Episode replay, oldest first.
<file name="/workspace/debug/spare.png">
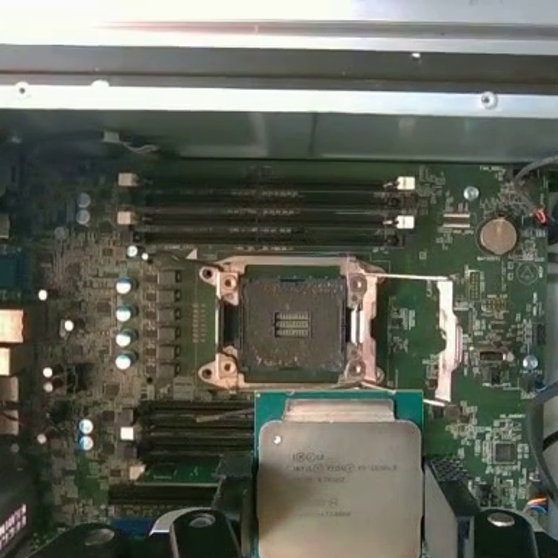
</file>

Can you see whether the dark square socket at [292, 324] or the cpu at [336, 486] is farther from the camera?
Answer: the dark square socket
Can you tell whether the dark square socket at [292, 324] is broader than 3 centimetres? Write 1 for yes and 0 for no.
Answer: 1
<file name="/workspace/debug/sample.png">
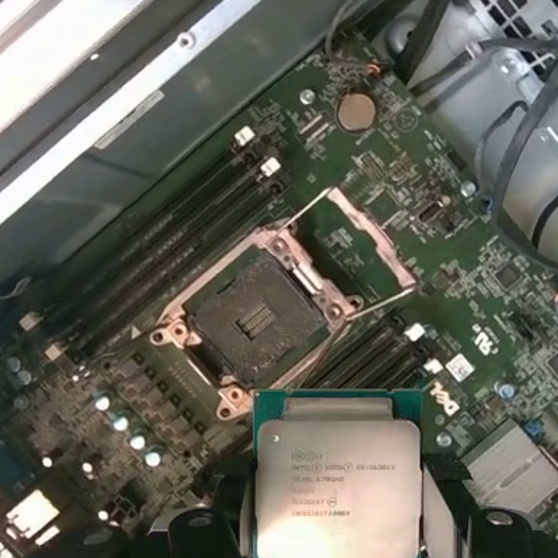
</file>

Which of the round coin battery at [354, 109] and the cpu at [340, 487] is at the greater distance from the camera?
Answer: the round coin battery
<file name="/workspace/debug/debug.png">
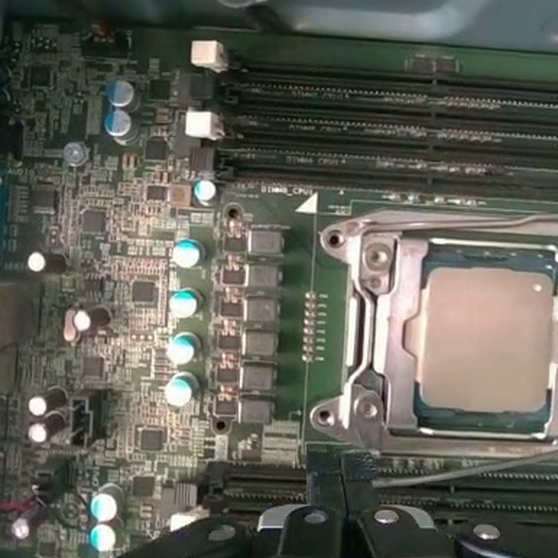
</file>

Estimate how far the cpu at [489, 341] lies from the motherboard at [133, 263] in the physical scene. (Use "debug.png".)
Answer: around 11.4 centimetres
